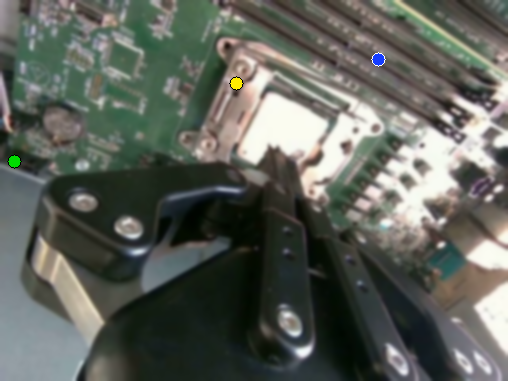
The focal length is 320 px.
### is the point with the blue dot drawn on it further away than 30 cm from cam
No.

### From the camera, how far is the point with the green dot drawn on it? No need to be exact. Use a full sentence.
The camera is separated from the point with the green dot drawn on it by 19 cm.

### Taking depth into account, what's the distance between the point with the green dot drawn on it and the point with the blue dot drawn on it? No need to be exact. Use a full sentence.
As the crow flies, the point with the green dot drawn on it to the point with the blue dot drawn on it is 22 cm.

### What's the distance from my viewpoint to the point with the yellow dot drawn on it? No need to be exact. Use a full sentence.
Seen from the camera, the point with the yellow dot drawn on it lies at a depth of 16 cm.

